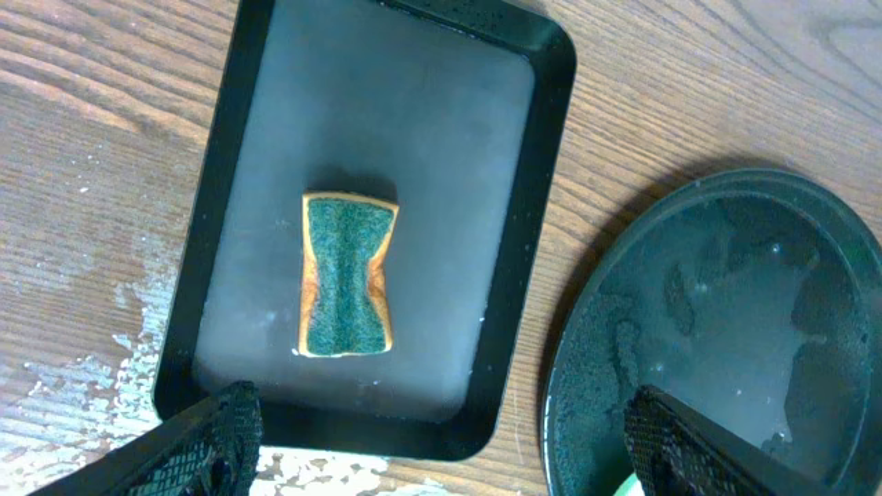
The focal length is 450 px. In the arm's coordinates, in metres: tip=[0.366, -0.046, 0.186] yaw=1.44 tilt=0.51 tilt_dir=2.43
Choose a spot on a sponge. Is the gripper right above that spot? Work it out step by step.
Sponge: pixel (347, 219)
Where the gripper would land: (356, 297)
Offset right in the picture ≈ -0.005 m
Offset up in the picture ≈ 0.044 m
Picture right, in the arm's axes = (cos(yaw), sin(yaw)) = (cos(1.44), sin(1.44)) = (0.130, 0.991)
Picture up, in the arm's axes = (-sin(yaw), cos(yaw)) = (-0.991, 0.130)
Move = offset right · picture right + offset up · picture up = -0.005 · (0.130, 0.991) + 0.044 · (-0.991, 0.130) = (-0.044, 0.001) m
Target = tip + move = (0.366, -0.046) + (-0.044, 0.001) = (0.322, -0.045) m
Distance to move = √((-0.044)² + 0.001²) = 0.044 m
Lined up (within 0.02 m)? 0.044 ≥ 0.02, so no
